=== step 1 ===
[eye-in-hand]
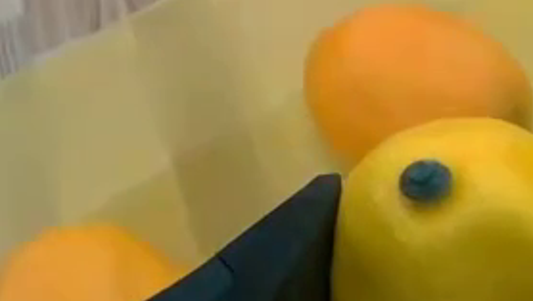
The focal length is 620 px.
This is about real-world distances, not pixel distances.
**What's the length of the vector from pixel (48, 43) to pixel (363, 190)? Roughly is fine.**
248 mm.

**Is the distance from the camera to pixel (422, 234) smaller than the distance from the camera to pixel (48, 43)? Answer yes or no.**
Yes.

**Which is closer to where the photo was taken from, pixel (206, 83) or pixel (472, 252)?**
Pixel (472, 252).

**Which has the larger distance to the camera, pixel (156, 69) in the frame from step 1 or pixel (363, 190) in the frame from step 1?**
Pixel (156, 69) in the frame from step 1.

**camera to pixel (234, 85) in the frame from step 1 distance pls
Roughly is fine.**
261 mm.

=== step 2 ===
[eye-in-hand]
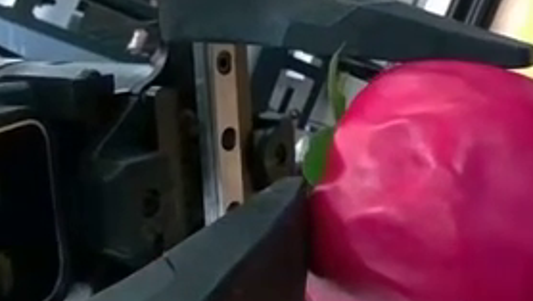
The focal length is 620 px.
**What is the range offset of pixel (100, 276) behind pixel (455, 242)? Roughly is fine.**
74 mm.

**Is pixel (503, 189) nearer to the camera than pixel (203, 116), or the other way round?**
Pixel (503, 189).

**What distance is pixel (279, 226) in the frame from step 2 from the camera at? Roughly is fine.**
89 mm.

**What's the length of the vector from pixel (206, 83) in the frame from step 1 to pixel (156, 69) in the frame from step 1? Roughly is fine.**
22 mm.

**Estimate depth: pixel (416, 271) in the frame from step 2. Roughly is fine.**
95 mm.

